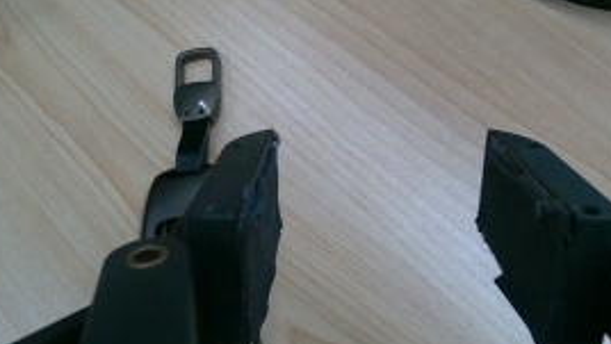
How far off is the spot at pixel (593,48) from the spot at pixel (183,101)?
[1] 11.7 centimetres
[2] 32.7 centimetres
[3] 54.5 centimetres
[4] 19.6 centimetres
[4]

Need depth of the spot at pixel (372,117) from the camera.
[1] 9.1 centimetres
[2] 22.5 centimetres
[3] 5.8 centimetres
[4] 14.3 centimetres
[2]

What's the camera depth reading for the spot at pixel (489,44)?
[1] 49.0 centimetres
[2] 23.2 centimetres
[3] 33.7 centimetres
[2]

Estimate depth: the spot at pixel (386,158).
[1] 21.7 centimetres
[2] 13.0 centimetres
[1]

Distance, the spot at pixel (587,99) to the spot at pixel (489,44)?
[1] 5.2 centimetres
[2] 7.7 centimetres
[1]

